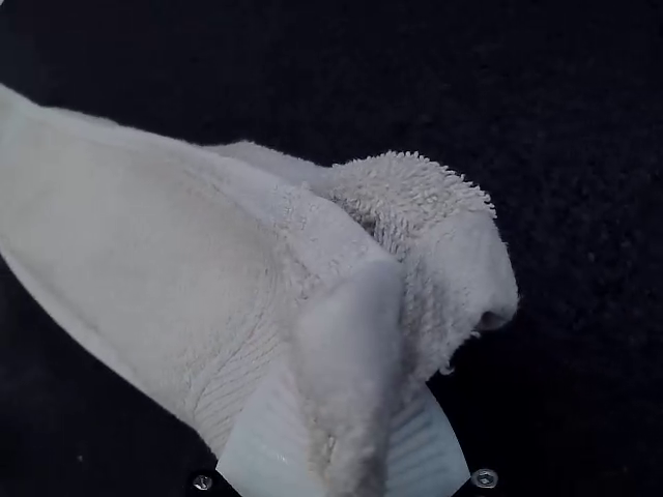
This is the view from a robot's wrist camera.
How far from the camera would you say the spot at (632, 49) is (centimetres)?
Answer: Roughly 17.8 cm from the viewpoint.
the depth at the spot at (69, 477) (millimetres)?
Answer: About 224 mm from the camera.
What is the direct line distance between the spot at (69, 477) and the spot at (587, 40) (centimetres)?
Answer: Somewhere around 29.5 cm.
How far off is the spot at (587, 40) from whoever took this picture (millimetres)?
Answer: Close to 187 mm.
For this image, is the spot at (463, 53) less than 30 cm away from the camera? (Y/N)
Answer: Y
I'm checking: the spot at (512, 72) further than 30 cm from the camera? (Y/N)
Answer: N
